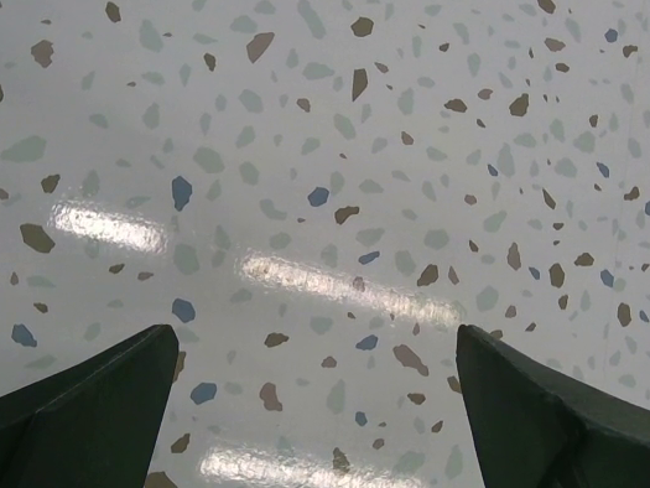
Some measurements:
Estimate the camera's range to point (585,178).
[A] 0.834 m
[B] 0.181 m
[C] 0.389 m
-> [C]
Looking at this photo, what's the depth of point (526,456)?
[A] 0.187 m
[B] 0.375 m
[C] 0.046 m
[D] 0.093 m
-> [D]
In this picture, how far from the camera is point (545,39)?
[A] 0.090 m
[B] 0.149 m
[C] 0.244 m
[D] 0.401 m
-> [D]
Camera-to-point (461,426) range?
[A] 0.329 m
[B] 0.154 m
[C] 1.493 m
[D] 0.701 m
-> [A]
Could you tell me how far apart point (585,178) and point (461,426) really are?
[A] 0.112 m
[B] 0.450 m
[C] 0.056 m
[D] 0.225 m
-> [D]
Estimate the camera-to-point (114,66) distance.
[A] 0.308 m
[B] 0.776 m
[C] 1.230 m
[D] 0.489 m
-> [A]
